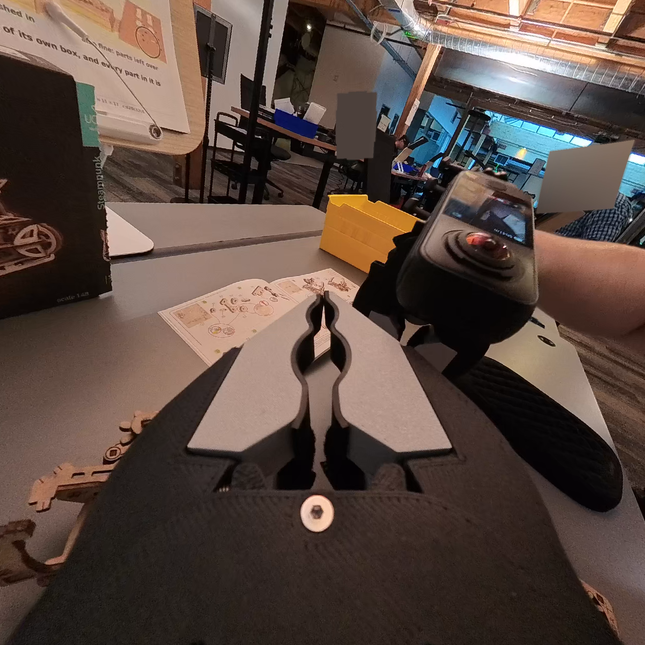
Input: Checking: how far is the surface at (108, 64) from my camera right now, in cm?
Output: Looks like 24.4 centimetres.
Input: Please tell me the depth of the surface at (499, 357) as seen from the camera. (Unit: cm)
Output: Maybe 44.1 centimetres.
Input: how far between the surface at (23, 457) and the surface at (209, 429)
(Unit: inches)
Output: Around 6.6 inches.
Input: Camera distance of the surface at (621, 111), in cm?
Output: Approximately 417.1 centimetres.
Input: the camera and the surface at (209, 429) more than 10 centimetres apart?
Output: no
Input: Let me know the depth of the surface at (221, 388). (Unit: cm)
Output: The depth is 8.1 centimetres.
